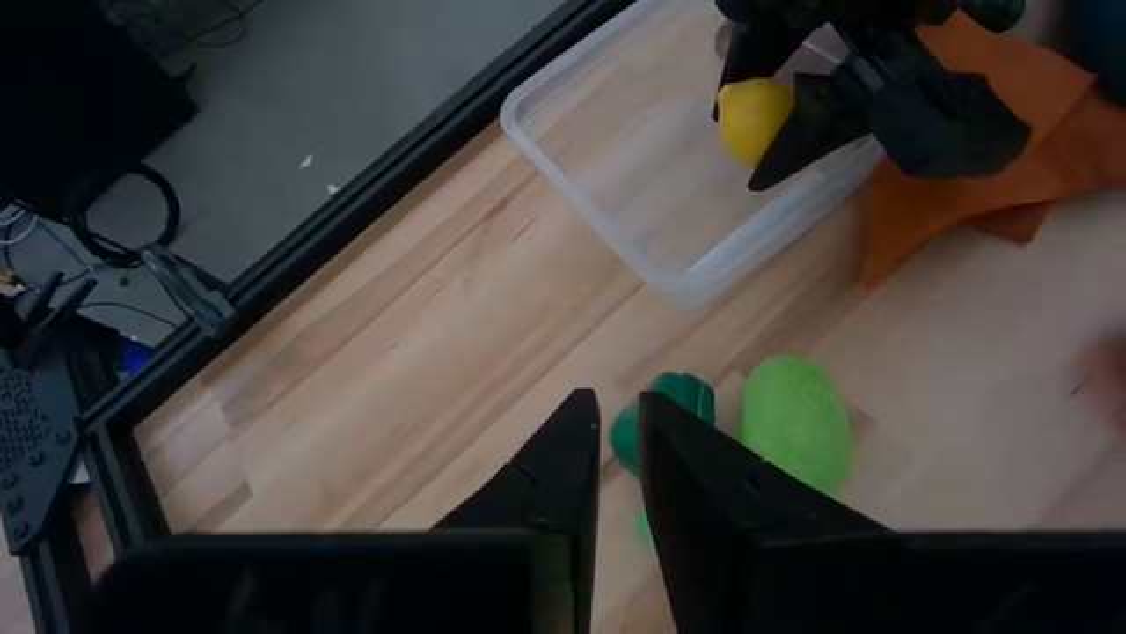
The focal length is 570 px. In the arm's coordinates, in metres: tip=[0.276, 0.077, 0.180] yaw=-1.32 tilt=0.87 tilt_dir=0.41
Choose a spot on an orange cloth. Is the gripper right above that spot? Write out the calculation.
Orange cloth: at (1065, 168)
Going straight down, the gripper lands at: (665, 551)
Offset right in the picture ≈ 0.206 m
Offset up in the picture ≈ 0.160 m
Picture right, in the arm's axes = (cos(yaw), sin(yaw)) = (cos(-1.32), sin(-1.32)) = (0.248, -0.969)
Picture up, in the arm's axes = (-sin(yaw), cos(yaw)) = (0.969, 0.248)
Move = offset right × picture right + offset up × picture up = 0.206 × (0.248, -0.969) + 0.160 × (0.969, 0.248) = (0.206, -0.160) m
New position = tip + move = (0.276, 0.077) + (0.206, -0.160) = (0.482, -0.083) m
Length of the move = √(0.206² + (-0.160)²) = 0.261 m
Lined up (within 0.02 m)? 0.261 ≥ 0.02, so no
